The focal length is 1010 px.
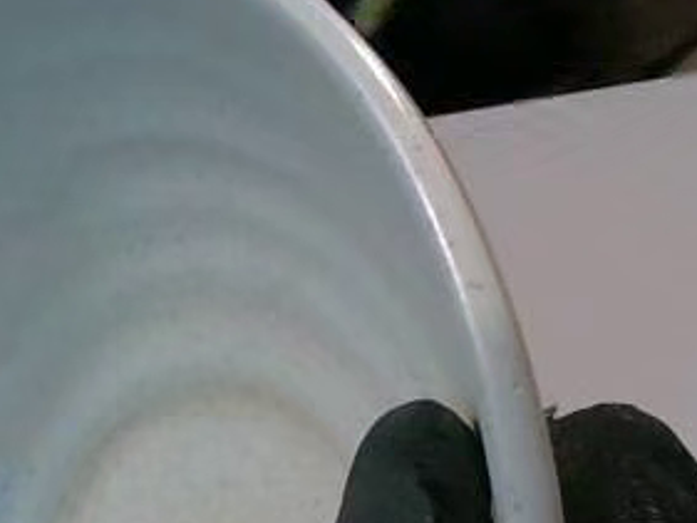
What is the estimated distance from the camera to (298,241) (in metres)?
0.120

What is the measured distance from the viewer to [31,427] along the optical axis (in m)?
0.153

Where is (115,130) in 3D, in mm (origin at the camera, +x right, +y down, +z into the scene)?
(-29, -16, 133)

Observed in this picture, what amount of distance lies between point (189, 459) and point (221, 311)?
0.021 metres

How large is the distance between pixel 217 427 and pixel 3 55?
0.054 metres

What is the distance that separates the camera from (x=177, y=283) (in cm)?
13.7

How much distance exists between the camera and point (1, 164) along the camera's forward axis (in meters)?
0.145

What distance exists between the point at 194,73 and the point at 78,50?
0.019m

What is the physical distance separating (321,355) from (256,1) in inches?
1.77

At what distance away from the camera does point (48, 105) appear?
0.447 feet

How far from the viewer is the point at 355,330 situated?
0.116m

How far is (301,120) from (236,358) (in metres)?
0.040

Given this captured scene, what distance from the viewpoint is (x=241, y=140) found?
0.119 meters

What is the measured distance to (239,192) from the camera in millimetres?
125

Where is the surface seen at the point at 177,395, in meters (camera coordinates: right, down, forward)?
(-0.023, 0.019, 0.139)

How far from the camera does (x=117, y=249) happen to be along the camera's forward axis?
0.141m

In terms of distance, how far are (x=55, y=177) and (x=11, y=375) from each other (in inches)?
1.30

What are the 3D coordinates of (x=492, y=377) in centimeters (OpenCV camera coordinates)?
(1.1, 0.9, 7.4)
